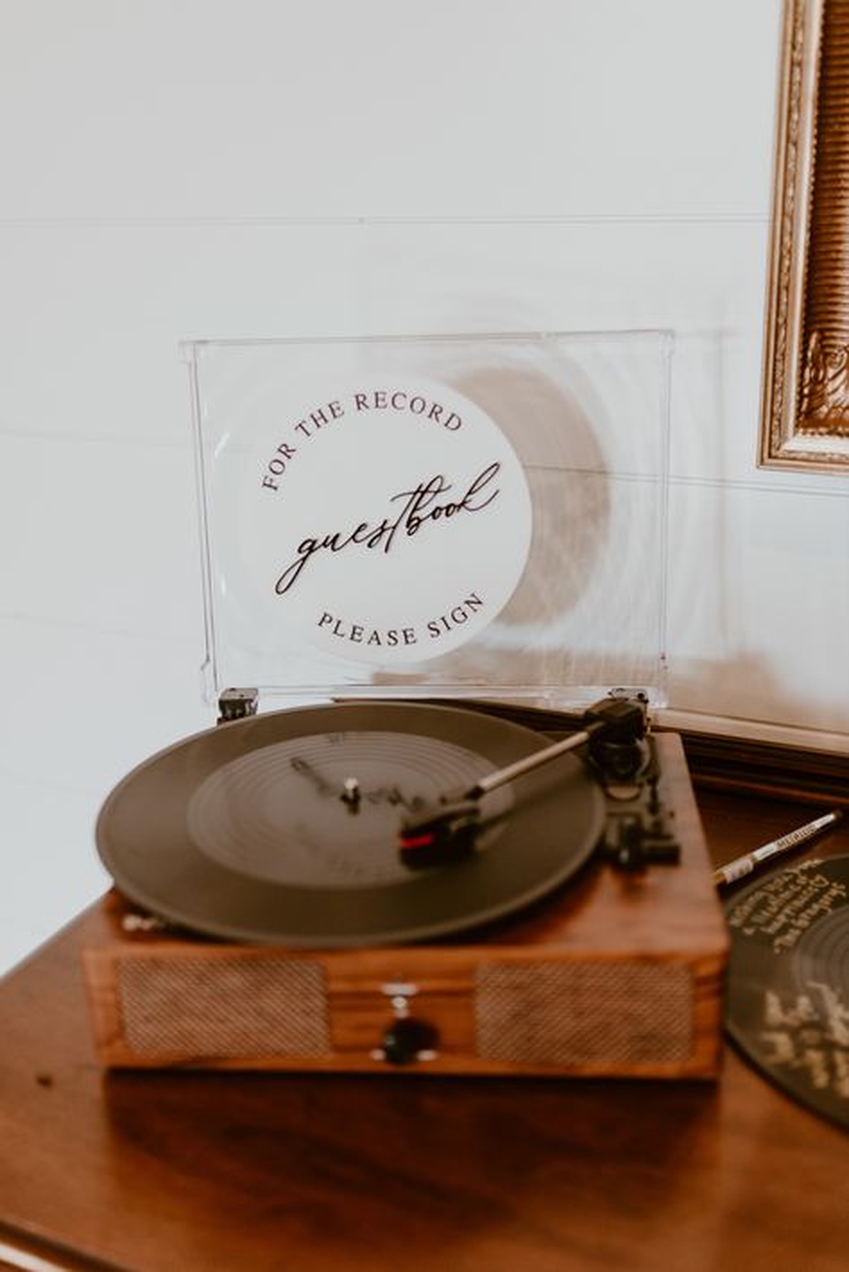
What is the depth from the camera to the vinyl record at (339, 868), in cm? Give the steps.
Edges: (96, 827), (604, 827)
Actual size across the view ≈ 35.4 cm
Size in pixels = 604 - 96 = 508 px
Focal length ≈ 1270 px
Distance from the camera = focal length × actual size / size in pixels = 1270 × 35.4 / 508 = 88.5 cm
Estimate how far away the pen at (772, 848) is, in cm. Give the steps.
Edges: (714, 882), (841, 815)
Actual size across the view ≈ 11.7 cm
Size in pixels = √((841 - 714)² + (882 - 815)²) = 144 px
Distance from the camera = focal length × actual size / size in pixels = 1270 × 11.7 / 144 = 103.2 cm
